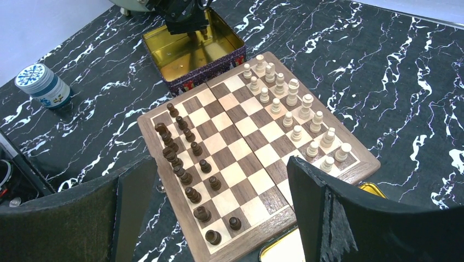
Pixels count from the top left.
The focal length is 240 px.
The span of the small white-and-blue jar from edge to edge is 0.06 m.
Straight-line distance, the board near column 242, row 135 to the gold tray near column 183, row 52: 0.27 m.
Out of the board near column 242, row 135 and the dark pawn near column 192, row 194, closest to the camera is the dark pawn.
